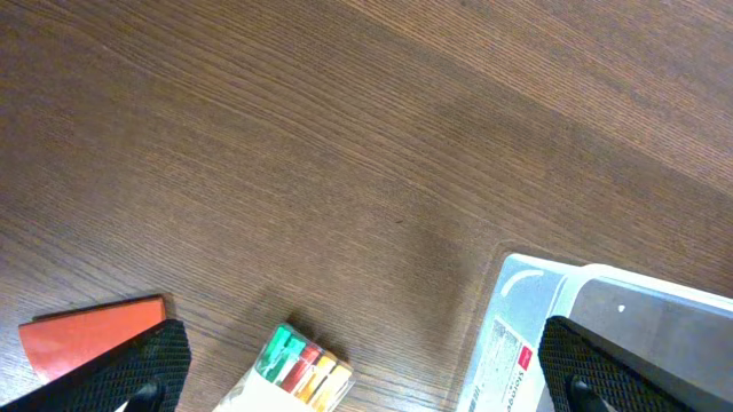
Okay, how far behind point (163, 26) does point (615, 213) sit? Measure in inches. 1.6
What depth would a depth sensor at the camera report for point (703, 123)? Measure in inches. 12.1
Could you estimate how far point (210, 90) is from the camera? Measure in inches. 10.6
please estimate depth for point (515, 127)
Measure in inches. 11.5
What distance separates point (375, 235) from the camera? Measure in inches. 11.3
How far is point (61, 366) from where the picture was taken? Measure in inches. 10.3
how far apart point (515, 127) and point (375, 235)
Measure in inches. 5.5
